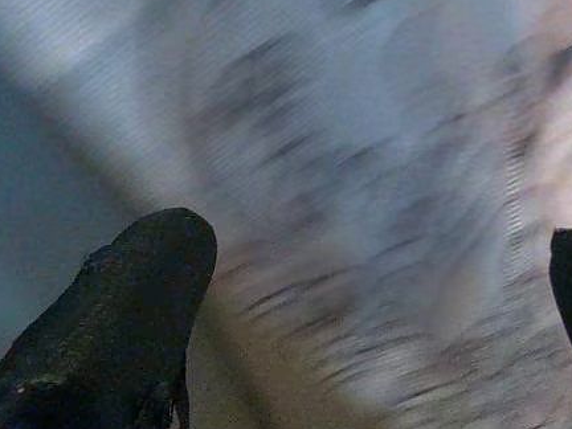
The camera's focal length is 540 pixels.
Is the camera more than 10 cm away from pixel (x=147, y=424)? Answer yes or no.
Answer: No
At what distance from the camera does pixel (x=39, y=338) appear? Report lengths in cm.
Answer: 6.8
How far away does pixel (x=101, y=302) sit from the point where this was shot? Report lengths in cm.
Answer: 7.1
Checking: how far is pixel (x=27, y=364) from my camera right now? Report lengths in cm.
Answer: 6.4
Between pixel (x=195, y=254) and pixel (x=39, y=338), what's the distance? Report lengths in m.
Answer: 0.032
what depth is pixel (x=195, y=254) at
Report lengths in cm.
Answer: 9.6
